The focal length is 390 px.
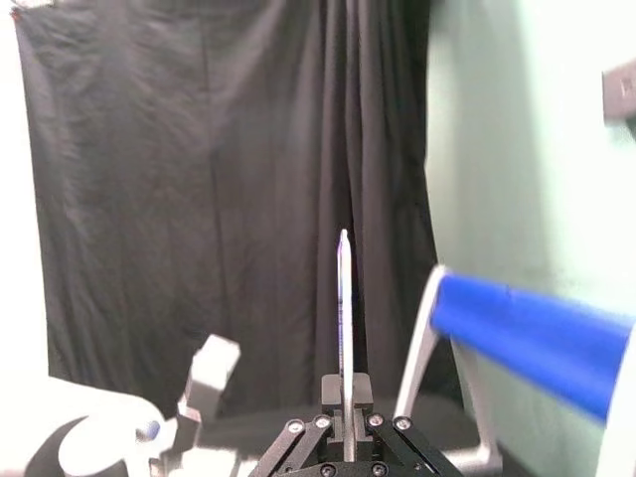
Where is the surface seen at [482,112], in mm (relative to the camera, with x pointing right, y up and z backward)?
(417, 344, -1012)

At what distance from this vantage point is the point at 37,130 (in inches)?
53.52

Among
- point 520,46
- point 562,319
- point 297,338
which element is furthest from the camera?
point 297,338

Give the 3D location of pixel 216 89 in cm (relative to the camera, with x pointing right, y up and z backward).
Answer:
(-33.0, 48.4, -121.5)

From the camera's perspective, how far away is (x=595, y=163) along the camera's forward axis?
0.687m

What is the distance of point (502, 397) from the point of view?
1.014 metres

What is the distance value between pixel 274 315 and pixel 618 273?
2.801 ft

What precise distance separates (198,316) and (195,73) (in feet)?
2.543

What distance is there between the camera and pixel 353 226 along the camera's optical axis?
1.015 metres

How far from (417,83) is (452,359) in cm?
73.9

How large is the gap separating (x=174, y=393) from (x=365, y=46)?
3.909 feet

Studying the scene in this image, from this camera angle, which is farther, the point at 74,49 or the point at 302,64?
the point at 74,49

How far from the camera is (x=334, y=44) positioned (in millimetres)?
1027

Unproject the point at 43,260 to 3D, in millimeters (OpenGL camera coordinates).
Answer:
(-987, -57, -1373)

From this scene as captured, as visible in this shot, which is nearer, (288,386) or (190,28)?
(288,386)

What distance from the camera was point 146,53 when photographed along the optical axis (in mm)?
1260

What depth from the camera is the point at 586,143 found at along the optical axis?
2.307 ft

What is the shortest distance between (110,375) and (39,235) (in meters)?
0.557

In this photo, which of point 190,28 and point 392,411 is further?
point 190,28

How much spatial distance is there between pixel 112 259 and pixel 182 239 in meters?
0.272

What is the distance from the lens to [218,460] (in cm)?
33.2

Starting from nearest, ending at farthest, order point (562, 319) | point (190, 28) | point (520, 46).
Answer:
point (562, 319)
point (520, 46)
point (190, 28)

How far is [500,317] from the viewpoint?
36.4 cm
